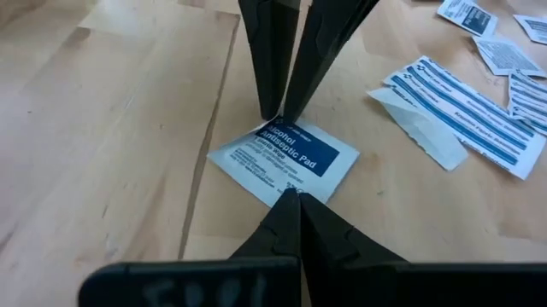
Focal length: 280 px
Q1. depth from camera for the square white alcohol pad packet at x=284, y=159
(in metres) Answer in JSON.
A1. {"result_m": 0.125}

Q2. depth from camera for pixel x=391, y=35
(in metres) Answer in JSON.
A2. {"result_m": 0.206}

Q3. depth from camera for pixel x=344, y=154
(in metres) Answer in JSON.
A3. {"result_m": 0.132}

Q4. depth from camera for pixel x=162, y=199
(in metres) Answer in JSON.
A4. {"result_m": 0.106}

Q5. depth from camera for pixel x=294, y=217
(in metres) Answer in JSON.
A5. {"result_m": 0.082}

Q6. depth from camera for pixel x=388, y=91
(in metres) Answer in JSON.
A6. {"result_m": 0.165}

